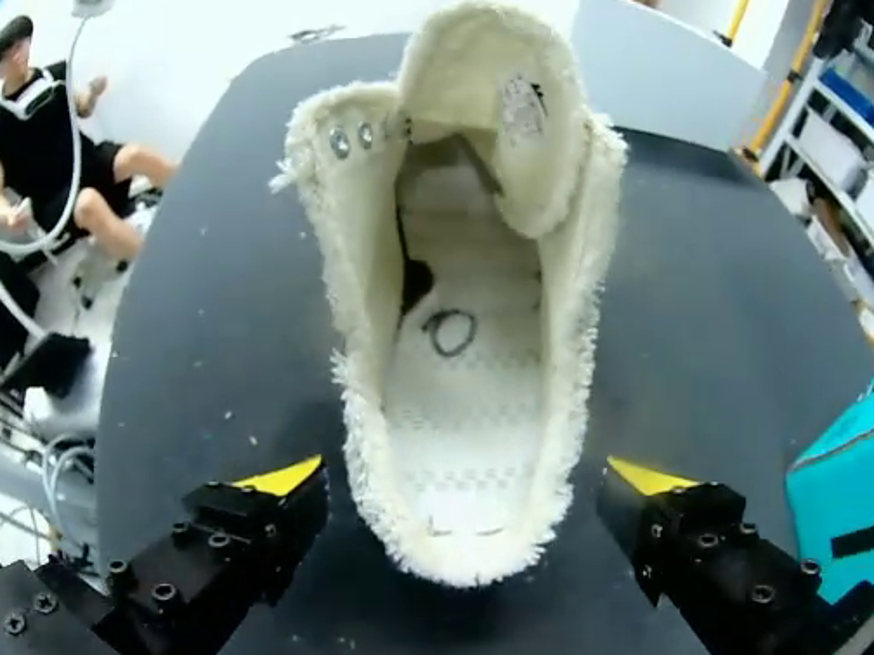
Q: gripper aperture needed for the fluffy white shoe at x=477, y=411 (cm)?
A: 8.0
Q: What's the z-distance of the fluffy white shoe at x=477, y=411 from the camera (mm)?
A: 140
